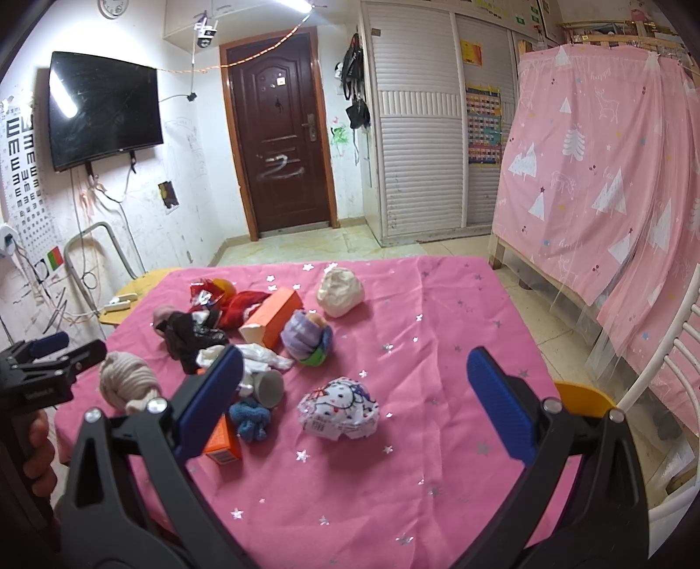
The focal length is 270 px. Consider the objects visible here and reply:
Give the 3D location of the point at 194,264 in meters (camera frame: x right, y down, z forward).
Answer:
(-1.227, -0.090, 1.797)

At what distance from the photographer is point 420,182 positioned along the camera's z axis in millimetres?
1948

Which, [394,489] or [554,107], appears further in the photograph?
[554,107]

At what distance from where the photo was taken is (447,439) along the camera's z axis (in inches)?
6.58

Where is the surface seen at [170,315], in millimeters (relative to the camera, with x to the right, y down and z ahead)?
(-221, 47, 267)

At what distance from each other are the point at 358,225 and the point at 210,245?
143.0cm

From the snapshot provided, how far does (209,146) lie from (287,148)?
0.758 m

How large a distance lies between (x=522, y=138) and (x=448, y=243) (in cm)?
109.9

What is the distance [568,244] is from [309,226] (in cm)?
225.4

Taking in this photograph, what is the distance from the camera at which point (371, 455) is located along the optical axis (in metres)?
0.164

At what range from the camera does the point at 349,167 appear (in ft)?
7.847

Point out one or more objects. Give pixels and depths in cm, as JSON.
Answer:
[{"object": "cream wad", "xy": [339, 290], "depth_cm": 30.3}, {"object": "paper cup", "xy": [271, 385], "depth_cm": 20.7}, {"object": "white crumpled tissue", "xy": [258, 357], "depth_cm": 22.6}, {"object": "orange box", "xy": [274, 317], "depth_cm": 27.5}, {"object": "crumpled Hello Kitty wrapper", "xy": [339, 414], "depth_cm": 16.4}, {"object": "pink star-print table", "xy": [437, 358], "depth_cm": 24.0}]

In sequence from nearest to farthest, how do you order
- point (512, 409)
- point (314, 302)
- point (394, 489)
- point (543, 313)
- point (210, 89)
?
point (512, 409)
point (394, 489)
point (314, 302)
point (543, 313)
point (210, 89)

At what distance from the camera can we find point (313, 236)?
2.502 metres

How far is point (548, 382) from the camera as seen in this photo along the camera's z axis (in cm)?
19.0

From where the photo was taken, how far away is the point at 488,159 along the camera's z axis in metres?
1.944

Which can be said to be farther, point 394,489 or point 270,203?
point 270,203

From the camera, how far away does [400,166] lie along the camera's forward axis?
186.1 centimetres
